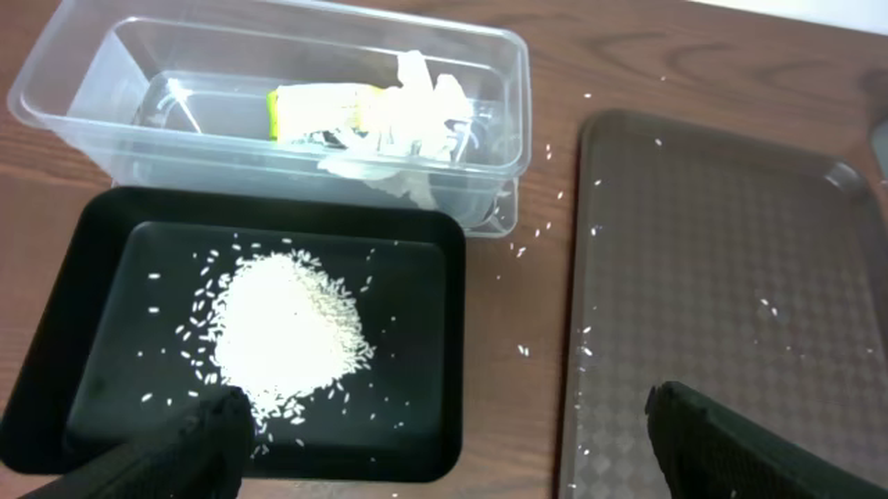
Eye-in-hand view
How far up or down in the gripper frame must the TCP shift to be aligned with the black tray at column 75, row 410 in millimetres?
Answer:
154 mm down
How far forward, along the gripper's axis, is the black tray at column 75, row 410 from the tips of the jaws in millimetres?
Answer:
around 147 mm
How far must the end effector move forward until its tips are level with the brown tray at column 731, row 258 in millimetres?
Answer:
around 287 mm
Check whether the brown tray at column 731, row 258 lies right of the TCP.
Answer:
yep
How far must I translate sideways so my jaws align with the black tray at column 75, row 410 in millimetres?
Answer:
246 mm to the left
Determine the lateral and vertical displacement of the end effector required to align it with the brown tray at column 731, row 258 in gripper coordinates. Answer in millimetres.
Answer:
256 mm to the right, 112 mm down
